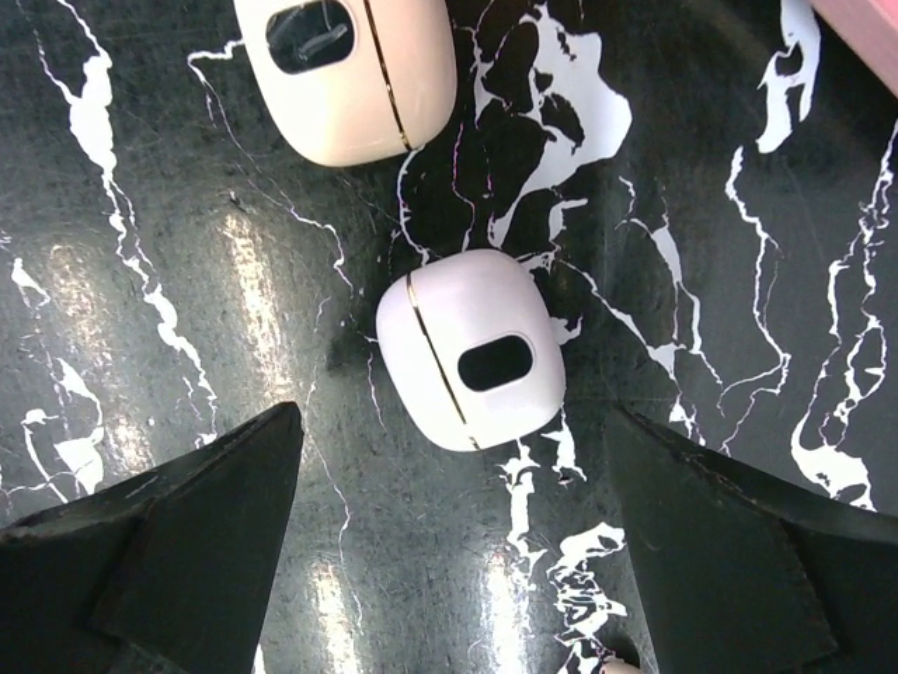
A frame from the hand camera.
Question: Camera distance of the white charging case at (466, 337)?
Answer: ~13.8 centimetres

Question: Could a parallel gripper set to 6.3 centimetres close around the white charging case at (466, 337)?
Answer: Yes

